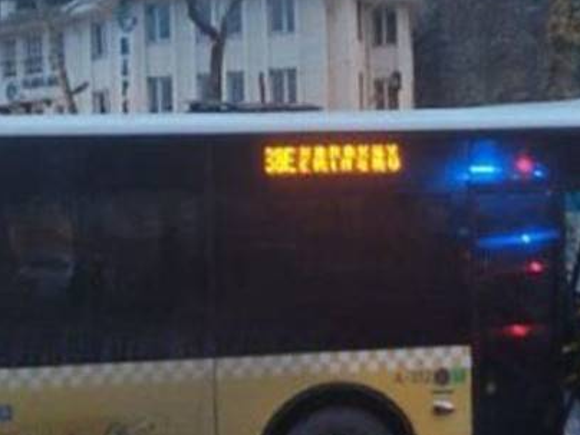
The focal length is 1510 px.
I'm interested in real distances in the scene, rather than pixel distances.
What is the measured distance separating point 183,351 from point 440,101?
157 ft

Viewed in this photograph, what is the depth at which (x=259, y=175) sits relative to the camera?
10.5 metres

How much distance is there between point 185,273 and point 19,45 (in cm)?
4798

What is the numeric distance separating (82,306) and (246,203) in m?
1.33

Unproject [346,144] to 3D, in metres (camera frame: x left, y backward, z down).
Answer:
(-0.39, -10.55, -0.51)

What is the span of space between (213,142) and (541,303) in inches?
103

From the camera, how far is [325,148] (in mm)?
10527

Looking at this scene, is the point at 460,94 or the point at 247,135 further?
the point at 460,94

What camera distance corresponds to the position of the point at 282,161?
1050cm

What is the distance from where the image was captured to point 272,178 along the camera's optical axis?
34.5 feet

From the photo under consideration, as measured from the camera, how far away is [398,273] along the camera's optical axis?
34.8ft

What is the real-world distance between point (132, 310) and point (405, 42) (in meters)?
46.9

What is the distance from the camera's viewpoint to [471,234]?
10.7 metres

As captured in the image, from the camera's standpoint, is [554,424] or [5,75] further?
[5,75]

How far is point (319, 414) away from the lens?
1047cm

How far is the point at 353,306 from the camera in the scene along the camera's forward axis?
34.5 feet

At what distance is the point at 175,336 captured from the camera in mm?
10293

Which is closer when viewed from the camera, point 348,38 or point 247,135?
point 247,135

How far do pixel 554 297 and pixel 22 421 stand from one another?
12.6ft

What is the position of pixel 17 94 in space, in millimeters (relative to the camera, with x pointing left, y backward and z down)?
(9499, -53047, -4308)

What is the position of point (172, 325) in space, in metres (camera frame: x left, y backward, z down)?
(0.80, -10.30, 0.73)
